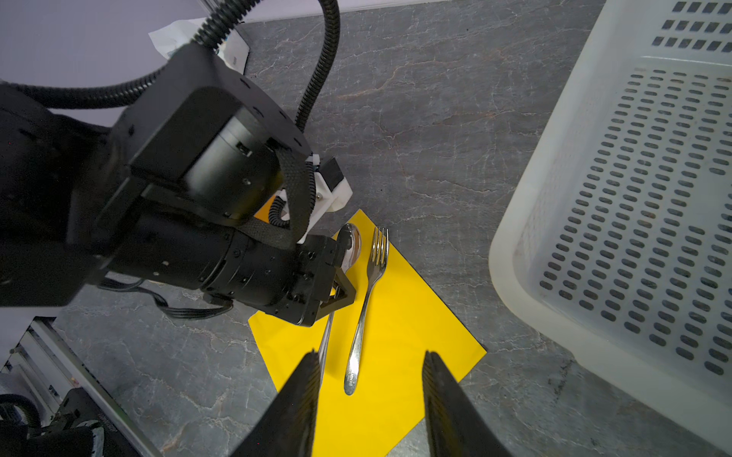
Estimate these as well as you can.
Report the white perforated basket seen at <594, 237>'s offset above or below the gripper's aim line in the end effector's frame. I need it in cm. Go 3.4 cm down.
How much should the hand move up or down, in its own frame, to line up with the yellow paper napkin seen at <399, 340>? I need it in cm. Shift 13.6 cm down.
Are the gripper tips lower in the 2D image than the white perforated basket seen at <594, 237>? Yes.
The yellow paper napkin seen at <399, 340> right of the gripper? Yes
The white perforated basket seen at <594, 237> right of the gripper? Yes
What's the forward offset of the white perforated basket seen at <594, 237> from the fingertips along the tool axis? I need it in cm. About 14.2 cm along the axis.
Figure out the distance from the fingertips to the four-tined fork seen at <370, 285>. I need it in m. 0.199 m from the fingertips.
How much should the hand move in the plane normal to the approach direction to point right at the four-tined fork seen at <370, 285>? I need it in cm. You'd move 0.4 cm right and 10.6 cm down.
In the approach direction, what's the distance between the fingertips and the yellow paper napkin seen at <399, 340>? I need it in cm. 12.2 cm forward.
